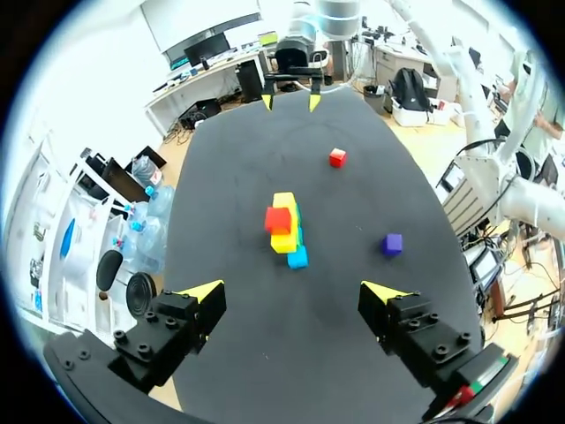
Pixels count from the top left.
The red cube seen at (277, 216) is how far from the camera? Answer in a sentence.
From the lens, the red cube seen at (277, 216) is about 25.1 cm away.
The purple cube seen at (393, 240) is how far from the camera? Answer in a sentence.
From the lens, the purple cube seen at (393, 240) is about 28.9 cm away.
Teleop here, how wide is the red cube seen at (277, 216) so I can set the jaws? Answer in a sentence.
To fit around the red cube seen at (277, 216), the fingers should spread 3.5 cm.
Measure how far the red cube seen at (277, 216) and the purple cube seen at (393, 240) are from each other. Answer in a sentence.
Going straight from the red cube seen at (277, 216) to the purple cube seen at (393, 240) covers 20.5 cm.
